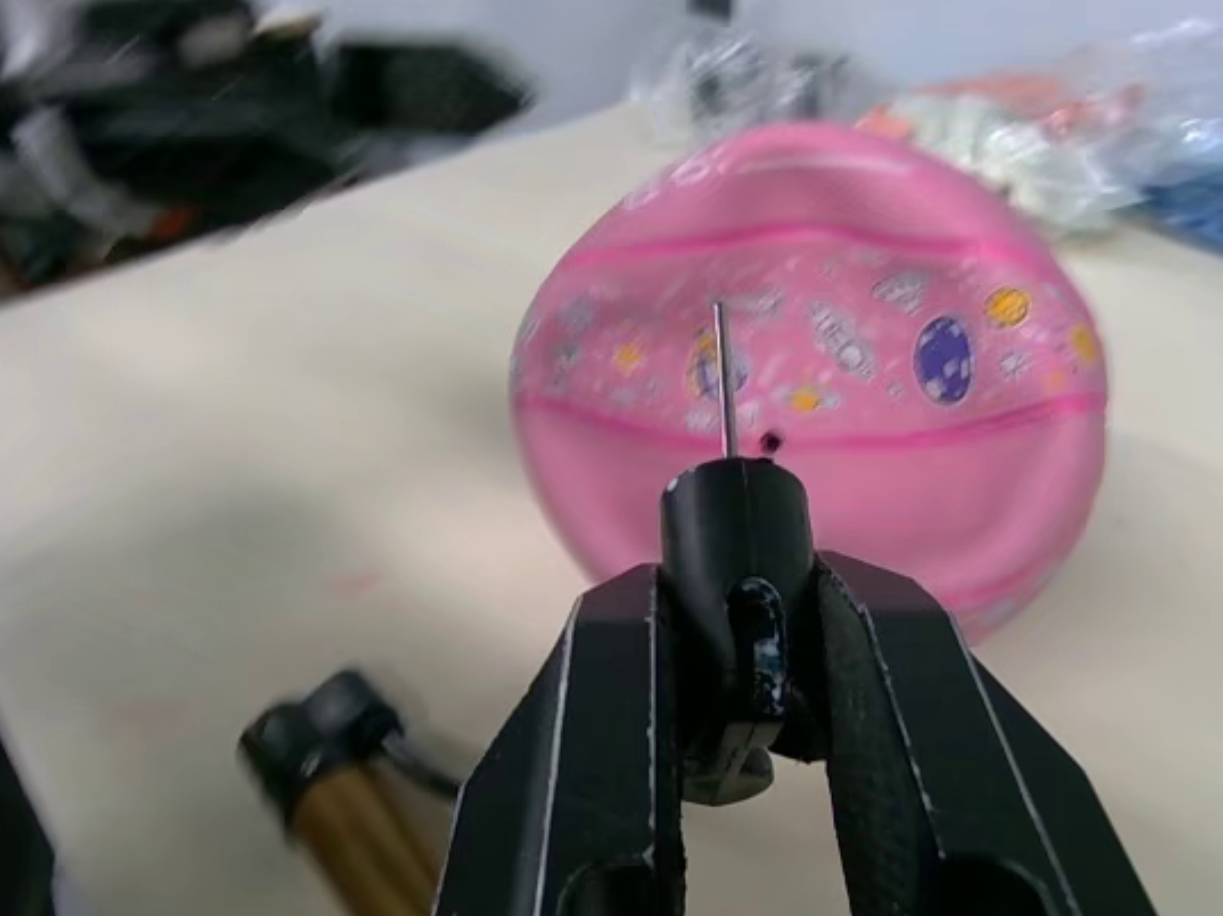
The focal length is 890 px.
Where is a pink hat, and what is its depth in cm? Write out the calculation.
Position in the image: (918, 367)
Endpoints: (527, 320), (1102, 415)
Apparent span = √((1102 - 527)² + (415 - 320)²) = 583 px
True span ≈ 16.0 cm
Depth = focal length · true span / apparent span = 890 · 16.0 / 583 = 24.4 cm
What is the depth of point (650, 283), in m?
0.259
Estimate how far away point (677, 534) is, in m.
0.098
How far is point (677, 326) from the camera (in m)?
0.260
